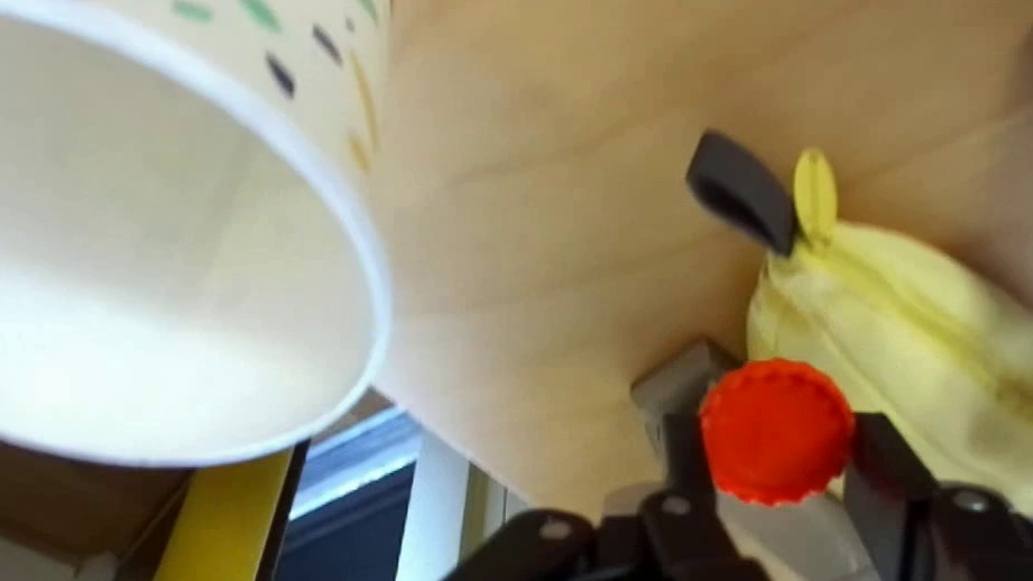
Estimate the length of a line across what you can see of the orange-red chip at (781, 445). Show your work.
Real size ≈ 2.8 cm
Edges: (768, 360), (790, 504)
Size in pixels = √((790 - 768)² + (504 - 360)²) = 146 px
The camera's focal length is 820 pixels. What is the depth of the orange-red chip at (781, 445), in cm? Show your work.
Depth = focal length × real size / size in pixels = 820 × 2.8 / 146 = 15.7 cm
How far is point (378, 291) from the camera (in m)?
0.142
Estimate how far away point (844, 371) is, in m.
0.258
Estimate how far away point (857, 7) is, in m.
0.211
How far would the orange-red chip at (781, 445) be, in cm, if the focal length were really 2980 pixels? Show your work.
Depth = focal length × real size / size in pixels = 2980 × 2.8 / 146 = 57.2 cm
